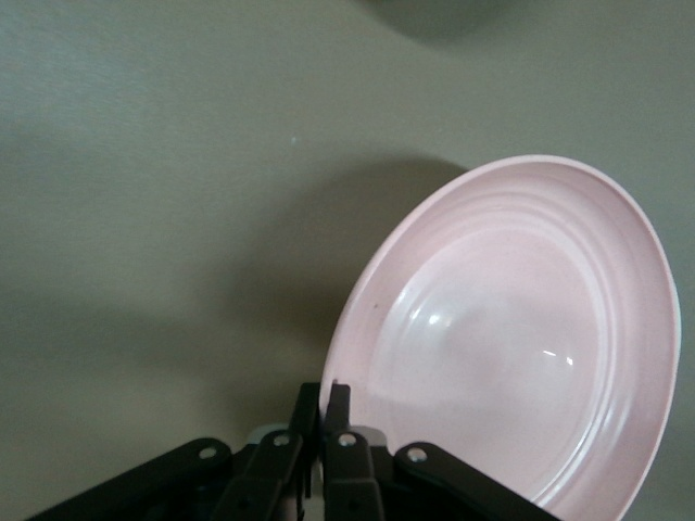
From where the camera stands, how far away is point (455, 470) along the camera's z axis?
10.5 cm

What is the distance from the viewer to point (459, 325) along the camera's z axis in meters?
0.185

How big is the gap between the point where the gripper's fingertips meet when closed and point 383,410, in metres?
0.026

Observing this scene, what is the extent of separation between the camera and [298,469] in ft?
0.368

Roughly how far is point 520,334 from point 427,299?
0.171ft

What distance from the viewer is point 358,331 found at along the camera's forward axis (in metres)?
0.159

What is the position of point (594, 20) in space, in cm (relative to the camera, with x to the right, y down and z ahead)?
(13.7, -13.8, 23.5)

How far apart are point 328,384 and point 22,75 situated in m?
0.182

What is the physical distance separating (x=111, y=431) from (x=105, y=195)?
0.376 ft

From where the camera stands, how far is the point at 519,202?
0.560 feet

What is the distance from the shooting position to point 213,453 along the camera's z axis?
0.110m

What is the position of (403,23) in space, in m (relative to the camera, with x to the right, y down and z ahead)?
(0.026, -0.121, 0.210)

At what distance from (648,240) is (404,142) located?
0.398 ft

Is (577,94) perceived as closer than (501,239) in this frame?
No

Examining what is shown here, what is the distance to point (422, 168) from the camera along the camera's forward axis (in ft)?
0.734

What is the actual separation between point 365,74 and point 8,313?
20.1 cm

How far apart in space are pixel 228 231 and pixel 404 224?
0.320ft

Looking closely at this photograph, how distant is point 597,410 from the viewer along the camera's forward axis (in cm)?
20.5

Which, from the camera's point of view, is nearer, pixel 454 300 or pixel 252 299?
pixel 454 300

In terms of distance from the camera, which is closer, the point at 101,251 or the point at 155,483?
the point at 155,483

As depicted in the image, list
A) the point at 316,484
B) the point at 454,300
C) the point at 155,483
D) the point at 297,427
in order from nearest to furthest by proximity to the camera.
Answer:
the point at 155,483, the point at 297,427, the point at 316,484, the point at 454,300

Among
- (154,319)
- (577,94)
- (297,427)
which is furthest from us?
(577,94)

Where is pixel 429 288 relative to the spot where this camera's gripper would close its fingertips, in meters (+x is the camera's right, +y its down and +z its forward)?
(0.043, -0.053, 0.012)

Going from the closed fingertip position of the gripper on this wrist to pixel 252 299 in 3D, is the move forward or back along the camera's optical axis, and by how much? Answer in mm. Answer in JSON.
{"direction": "forward", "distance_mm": 48}

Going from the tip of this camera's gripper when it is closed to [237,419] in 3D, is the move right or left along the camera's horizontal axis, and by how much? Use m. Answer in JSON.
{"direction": "left", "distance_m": 0.049}

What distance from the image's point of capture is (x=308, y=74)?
0.204 meters

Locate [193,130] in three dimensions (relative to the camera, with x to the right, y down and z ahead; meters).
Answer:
(-0.073, -0.063, 0.195)
